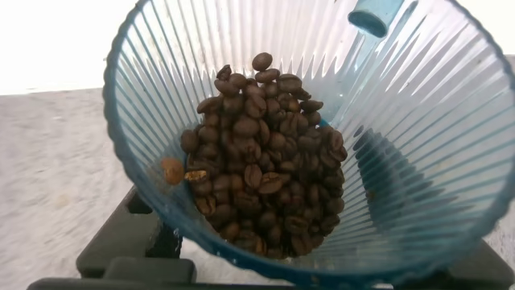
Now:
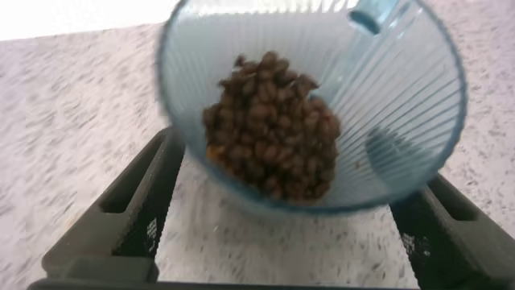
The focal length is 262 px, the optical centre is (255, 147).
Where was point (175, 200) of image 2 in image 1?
hidden
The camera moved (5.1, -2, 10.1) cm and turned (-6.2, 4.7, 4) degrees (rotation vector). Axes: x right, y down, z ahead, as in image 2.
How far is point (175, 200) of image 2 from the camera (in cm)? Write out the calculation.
In image 1: hidden, so can't triangulate
Depth by eye ≈ 16.0 cm
